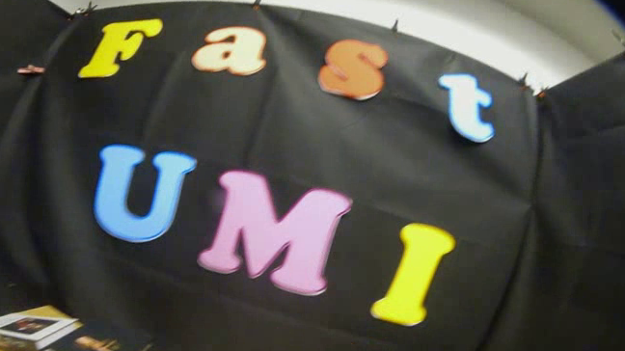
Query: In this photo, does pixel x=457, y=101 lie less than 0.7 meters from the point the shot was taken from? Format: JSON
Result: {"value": false}
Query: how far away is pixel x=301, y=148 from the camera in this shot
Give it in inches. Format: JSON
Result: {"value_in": 34.5}
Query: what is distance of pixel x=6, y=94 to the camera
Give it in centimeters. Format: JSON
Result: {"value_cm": 78.7}
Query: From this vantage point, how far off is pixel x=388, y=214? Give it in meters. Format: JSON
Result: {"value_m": 0.853}
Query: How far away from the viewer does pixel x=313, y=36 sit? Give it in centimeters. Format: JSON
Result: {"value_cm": 96.0}
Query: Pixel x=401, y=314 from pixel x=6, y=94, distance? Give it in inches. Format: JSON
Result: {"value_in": 67.2}
